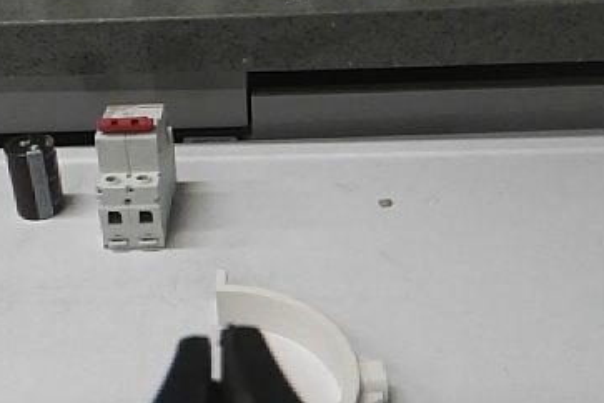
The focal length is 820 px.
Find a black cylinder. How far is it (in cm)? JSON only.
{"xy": [29, 154], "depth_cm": 48.7}
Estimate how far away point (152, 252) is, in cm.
46.8
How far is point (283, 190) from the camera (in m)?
0.52
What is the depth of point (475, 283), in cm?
42.6
